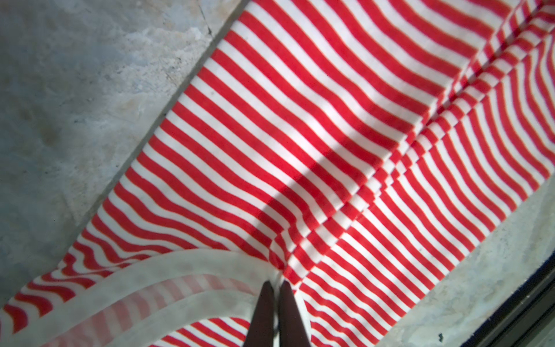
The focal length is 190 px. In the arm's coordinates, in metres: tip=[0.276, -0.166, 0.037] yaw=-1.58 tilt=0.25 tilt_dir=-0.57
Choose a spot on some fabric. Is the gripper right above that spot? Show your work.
Fabric: pixel (353, 141)
Going straight down, the gripper lands at: (271, 261)
Offset right in the picture ≈ 0.044 m
Offset up in the picture ≈ 0.062 m
Picture right, in the arm's axes = (cos(yaw), sin(yaw)) = (cos(-1.58), sin(-1.58)) = (-0.009, -1.000)
Picture up, in the arm's axes = (-sin(yaw), cos(yaw)) = (1.000, -0.009)
Move = offset right × picture right + offset up × picture up = 0.044 × (-0.009, -1.000) + 0.062 × (1.000, -0.009) = (0.062, -0.045) m
Goal = tip + move = (0.276, -0.166) + (0.062, -0.045) = (0.338, -0.211) m
Length of the move = √(0.062² + (-0.045)²) = 0.077 m
Lined up (within 0.02 m)? 0.077 ≥ 0.02, so no
